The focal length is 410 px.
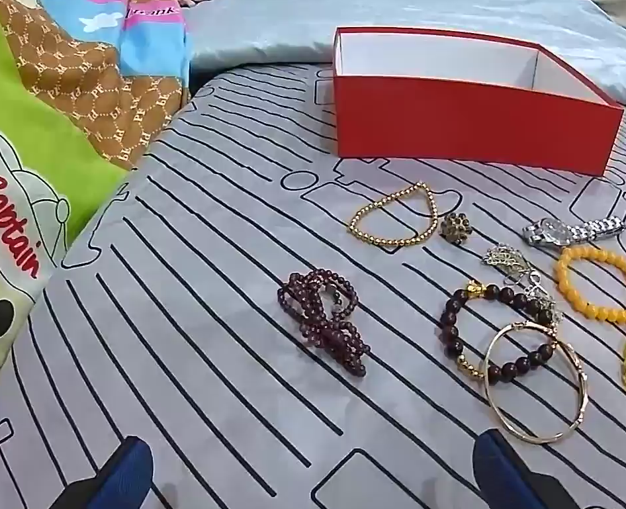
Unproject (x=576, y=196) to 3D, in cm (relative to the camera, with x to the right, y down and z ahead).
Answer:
(19.3, -5.0, 25.5)

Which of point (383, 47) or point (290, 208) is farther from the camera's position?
point (383, 47)

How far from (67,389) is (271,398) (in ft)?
0.357

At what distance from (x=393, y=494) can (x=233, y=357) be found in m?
0.095

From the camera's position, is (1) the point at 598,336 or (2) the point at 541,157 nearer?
(1) the point at 598,336

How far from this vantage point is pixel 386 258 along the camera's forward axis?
22.3cm

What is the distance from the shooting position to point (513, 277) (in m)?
0.209

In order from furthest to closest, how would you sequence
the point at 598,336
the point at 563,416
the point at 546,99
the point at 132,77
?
the point at 132,77
the point at 546,99
the point at 598,336
the point at 563,416

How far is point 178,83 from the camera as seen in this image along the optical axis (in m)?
0.449

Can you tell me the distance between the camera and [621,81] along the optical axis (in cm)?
40.5

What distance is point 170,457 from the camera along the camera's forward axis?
0.148m

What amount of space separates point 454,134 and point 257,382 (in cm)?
21.9

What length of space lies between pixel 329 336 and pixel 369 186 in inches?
4.92

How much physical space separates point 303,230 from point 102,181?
22.0 cm

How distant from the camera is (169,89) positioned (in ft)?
1.458

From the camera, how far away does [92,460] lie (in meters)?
0.146

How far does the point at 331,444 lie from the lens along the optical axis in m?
0.150

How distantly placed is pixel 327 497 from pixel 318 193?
0.187 m

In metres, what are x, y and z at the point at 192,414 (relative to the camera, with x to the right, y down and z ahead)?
(-0.054, 0.069, 0.163)

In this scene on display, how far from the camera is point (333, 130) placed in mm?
335

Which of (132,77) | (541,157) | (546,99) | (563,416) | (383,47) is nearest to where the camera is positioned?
(563,416)

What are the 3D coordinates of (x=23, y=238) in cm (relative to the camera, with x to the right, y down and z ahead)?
(-20.5, -2.0, 23.7)

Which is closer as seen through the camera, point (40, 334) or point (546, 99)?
point (40, 334)
